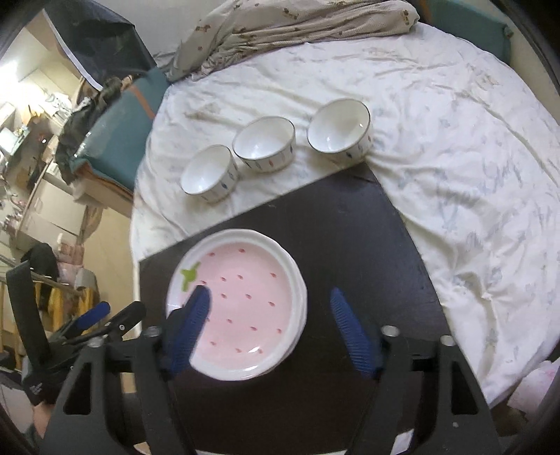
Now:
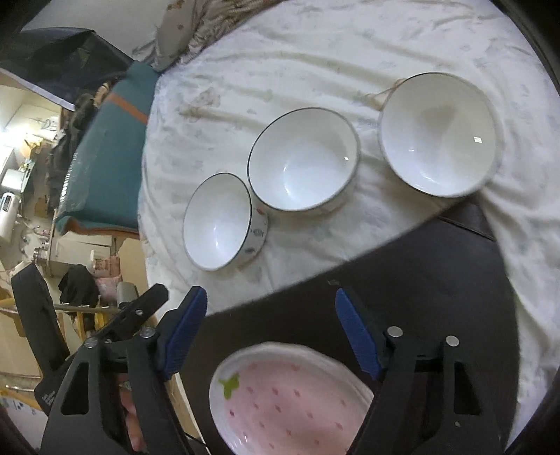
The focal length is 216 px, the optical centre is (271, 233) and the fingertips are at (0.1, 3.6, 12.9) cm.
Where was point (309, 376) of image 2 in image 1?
[251, 258]
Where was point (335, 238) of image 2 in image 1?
[276, 184]
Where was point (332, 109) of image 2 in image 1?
[287, 119]
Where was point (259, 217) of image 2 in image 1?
[233, 168]
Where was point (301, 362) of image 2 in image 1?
[247, 243]
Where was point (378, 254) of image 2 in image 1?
[301, 190]
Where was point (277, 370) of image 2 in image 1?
[228, 256]
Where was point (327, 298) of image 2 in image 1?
[268, 214]
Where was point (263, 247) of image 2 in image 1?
[231, 192]
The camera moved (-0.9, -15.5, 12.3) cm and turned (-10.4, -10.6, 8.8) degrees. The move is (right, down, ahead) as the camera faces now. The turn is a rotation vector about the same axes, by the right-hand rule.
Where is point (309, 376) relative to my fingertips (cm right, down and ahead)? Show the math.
Same point in image 1: (251, 258)
Lens distortion: too large to triangulate
Depth ≈ 16.5 cm
Right of the camera ≈ 3.5 cm
Down from the camera ≈ 13.2 cm
From the fingertips = (right, down, depth) - fingertips = (3.5, 13.2, 16.5) - (0.1, 3.6, 12.9) = (3.4, 9.6, 3.6) cm
Between the fingers? no
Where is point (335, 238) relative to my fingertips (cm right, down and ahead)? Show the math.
Same point in image 1: (276, 184)
Lens distortion: small
Without the rotation = (276, 184) rotated by (10.4, 10.6, -8.8) degrees = (307, 136)
Parallax in y = 136 - 238 = -102 px
Pixels from centre = 136 - 233 = -97 px
Depth = (focal length · move down - pixels from centre · move ahead) / parallax = (216 · (-15.5) - (-97) · 12.3) / (-102) = (-3348 - (-1193.1)) / (-102) = -2154.9 / (-102) = 21.1 cm
Right of the camera ≈ 6.5 cm
Down from the camera ≈ 0.6 cm
From the fingertips = (right, down, depth) - fingertips = (6.5, 0.6, 21.1) - (0.1, 3.6, 12.9) = (6.4, -3.0, 8.2) cm
Between the fingers? no
